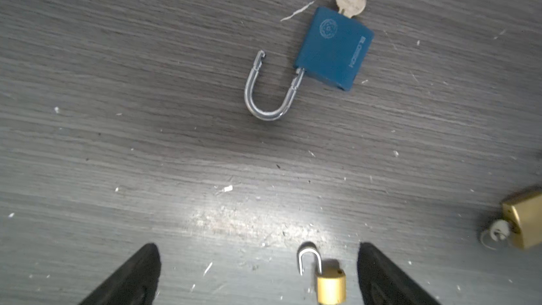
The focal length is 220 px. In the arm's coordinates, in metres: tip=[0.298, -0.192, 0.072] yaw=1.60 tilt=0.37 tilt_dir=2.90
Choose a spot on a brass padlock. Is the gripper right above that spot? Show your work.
Brass padlock: pixel (331, 277)
Where the gripper would land: (244, 201)
Gap right in the picture ≈ 0.061 m
Gap up in the picture ≈ -0.053 m
Picture right, in the arm's axes = (cos(yaw), sin(yaw)) = (cos(1.60), sin(1.60)) = (-0.029, 1.000)
Picture up, in the arm's axes = (-sin(yaw), cos(yaw)) = (-1.000, -0.029)
Move = gap right * picture right + gap up * picture up = 0.061 * (-0.029, 1.000) + (-0.053) * (-1.000, -0.029) = (0.051, 0.063) m
Target = tip + move = (0.298, -0.192) + (0.051, 0.063) = (0.349, -0.129) m
Distance to move = sqrt(0.051^2 + 0.063^2) = 0.081 m
Lined up (within 0.02 m)? 0.081 >= 0.02, so no
